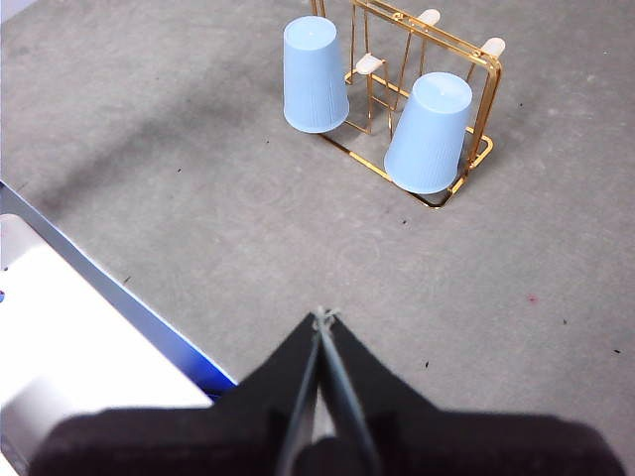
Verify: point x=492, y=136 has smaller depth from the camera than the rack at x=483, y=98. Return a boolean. False
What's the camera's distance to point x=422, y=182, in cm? 48.2
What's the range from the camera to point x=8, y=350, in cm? 48.3
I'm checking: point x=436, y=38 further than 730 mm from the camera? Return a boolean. False
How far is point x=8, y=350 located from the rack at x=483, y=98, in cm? 56.1
